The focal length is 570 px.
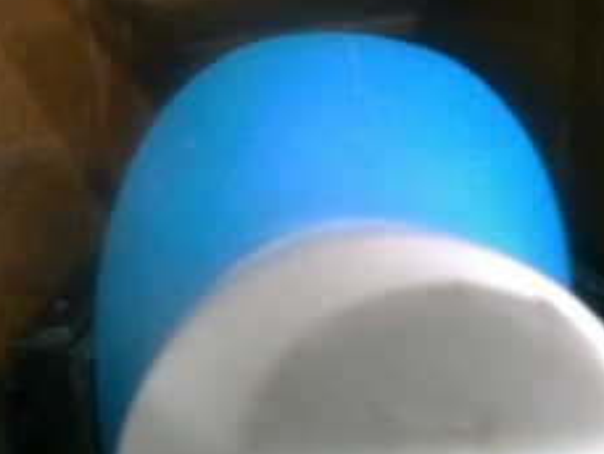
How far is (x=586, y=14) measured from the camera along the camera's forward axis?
0.100 meters

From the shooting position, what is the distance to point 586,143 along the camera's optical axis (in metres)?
0.101

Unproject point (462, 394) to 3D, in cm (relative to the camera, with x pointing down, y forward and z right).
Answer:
(1.6, 5.5, 1.5)

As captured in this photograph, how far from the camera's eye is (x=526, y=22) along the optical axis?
120 millimetres

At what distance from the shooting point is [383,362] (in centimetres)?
5.5

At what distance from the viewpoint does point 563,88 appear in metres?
0.110

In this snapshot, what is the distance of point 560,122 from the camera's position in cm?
11.2

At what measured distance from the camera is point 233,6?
0.528ft

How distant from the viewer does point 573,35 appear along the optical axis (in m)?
0.105

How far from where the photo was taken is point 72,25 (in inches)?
3.85
